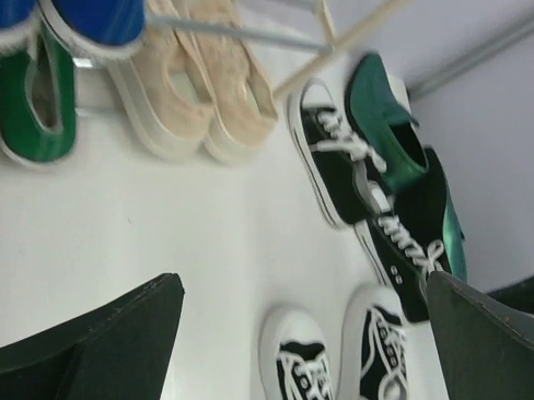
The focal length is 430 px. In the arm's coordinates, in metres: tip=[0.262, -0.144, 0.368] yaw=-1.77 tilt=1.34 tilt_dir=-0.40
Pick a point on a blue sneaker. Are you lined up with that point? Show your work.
Blue sneaker: at (91, 2)
Spot straight below the gripper: (63, 358)
Gap right in the picture ~ -0.075 m (measured in the arm's xy plane; from this camera angle, the point appears right of the landing spot)
Gap up in the picture ~ 0.188 m
Picture right, in the arm's axes = (cos(yaw), sin(yaw)) = (cos(-1.77), sin(-1.77)) = (-0.198, -0.980)
Picture up, in the arm's axes = (-sin(yaw), cos(yaw)) = (0.980, -0.198)
Move = gap right * picture right + gap up * picture up = -0.075 * (-0.198, -0.980) + 0.188 * (0.980, -0.198) = (0.199, 0.036) m
Target = tip + move = (0.262, -0.144) + (0.199, 0.036) = (0.461, -0.108) m
Distance to move = sqrt(0.199**2 + 0.036**2) = 0.202 m
Lined up (within 0.02 m)? 0.202 >= 0.02, so no
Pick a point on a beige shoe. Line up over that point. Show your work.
Beige shoe: at (164, 86)
Spot straight below the gripper: (63, 358)
Gap right in the picture ~ 0.021 m
Gap up in the picture ~ 0.265 m
Picture right, in the arm's axes = (cos(yaw), sin(yaw)) = (cos(-1.77), sin(-1.77)) = (-0.198, -0.980)
Picture up, in the arm's axes = (-sin(yaw), cos(yaw)) = (0.980, -0.198)
Move = gap right * picture right + gap up * picture up = 0.021 * (-0.198, -0.980) + 0.265 * (0.980, -0.198) = (0.256, -0.073) m
Target = tip + move = (0.262, -0.144) + (0.256, -0.073) = (0.518, -0.217) m
Distance to move = sqrt(0.256**2 + (-0.073)**2) = 0.266 m
Lined up to begin with (within 0.02 m)? 0.266 >= 0.02, so no
